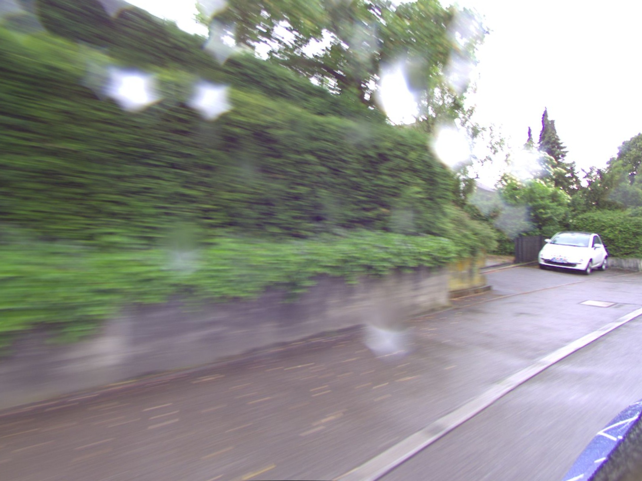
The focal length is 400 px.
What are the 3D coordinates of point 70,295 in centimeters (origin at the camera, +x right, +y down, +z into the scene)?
(-219, 46, 334)

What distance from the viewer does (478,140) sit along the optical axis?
23253 millimetres

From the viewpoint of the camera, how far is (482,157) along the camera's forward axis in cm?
2275

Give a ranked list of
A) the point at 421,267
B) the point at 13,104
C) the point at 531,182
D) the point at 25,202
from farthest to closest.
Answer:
the point at 531,182, the point at 421,267, the point at 25,202, the point at 13,104

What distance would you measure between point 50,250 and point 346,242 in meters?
3.93

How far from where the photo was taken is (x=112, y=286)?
11.8 feet

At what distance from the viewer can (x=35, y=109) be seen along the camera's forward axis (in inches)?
135

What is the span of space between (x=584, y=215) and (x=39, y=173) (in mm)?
21228

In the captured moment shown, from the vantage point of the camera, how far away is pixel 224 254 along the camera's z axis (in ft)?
15.0

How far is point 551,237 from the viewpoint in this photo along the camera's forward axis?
16.8 metres

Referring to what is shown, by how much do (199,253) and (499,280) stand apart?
917 cm

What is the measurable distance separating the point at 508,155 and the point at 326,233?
779 inches

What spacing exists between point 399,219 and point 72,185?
5.79 metres

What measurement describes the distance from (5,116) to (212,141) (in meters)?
2.13

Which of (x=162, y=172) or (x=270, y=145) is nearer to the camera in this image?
(x=162, y=172)

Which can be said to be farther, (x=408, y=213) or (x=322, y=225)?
(x=408, y=213)

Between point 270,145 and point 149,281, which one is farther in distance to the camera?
point 270,145

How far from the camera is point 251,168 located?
17.8 ft

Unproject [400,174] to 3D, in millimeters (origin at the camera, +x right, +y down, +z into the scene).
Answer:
(1535, -1240, 7930)

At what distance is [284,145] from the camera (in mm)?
5898

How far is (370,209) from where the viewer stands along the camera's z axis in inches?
305

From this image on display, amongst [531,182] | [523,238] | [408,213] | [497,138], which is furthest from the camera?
[497,138]

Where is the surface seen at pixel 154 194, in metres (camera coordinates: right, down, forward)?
(-1.89, -0.50, 4.38)
